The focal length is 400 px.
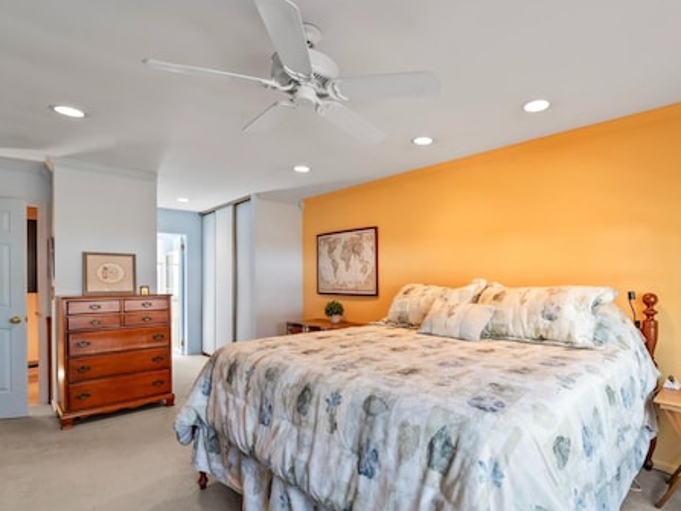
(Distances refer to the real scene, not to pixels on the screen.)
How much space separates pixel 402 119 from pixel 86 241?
10.6 ft

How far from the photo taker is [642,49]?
69.9 inches

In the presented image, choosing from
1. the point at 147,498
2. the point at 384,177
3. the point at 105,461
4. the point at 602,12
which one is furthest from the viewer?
the point at 384,177

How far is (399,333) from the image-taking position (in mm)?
2934

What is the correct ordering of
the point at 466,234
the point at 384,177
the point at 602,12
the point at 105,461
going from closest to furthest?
1. the point at 602,12
2. the point at 105,461
3. the point at 466,234
4. the point at 384,177

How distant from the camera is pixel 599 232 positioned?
8.47 ft

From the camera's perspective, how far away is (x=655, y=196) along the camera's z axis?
91.8 inches

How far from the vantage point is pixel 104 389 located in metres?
3.82

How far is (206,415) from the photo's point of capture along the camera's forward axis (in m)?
2.35

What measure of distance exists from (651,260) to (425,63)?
1.87m

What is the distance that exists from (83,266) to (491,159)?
3.86m

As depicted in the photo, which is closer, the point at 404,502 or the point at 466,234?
the point at 404,502

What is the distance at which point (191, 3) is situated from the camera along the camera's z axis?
5.67 feet

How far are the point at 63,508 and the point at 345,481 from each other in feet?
6.08

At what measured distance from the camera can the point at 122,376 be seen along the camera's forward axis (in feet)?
12.9

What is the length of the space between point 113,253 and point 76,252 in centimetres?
28

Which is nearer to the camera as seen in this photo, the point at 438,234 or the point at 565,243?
the point at 565,243

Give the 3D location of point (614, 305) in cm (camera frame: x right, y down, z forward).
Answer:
(178, 32, 235)

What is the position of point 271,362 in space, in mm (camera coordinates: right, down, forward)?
(-327, 540, 2053)

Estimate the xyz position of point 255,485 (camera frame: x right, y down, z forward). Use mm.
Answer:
(-404, 1131, 1982)

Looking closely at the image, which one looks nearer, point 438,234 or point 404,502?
point 404,502

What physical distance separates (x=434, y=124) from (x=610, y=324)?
68.4 inches

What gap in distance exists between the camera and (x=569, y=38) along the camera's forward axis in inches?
68.7
